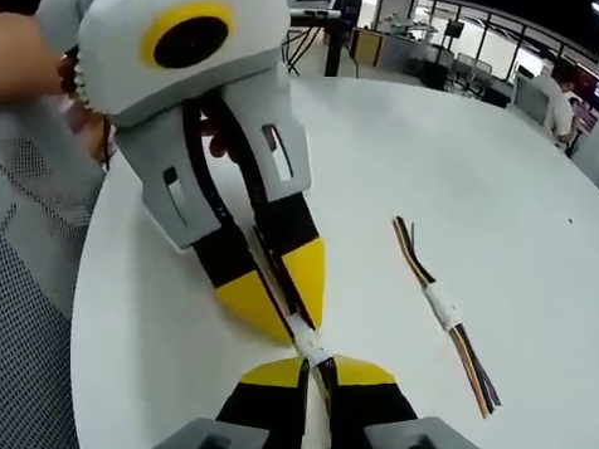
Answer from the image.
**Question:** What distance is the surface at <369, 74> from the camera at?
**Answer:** 356.9 centimeters

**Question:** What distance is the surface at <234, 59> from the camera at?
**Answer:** 8.2 centimeters

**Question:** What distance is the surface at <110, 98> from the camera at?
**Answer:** 6.8 centimeters

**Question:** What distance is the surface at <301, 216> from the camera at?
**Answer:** 12.0 centimeters

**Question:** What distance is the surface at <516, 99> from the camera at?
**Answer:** 145.4 centimeters

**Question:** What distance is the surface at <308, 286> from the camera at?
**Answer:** 12.5 centimeters

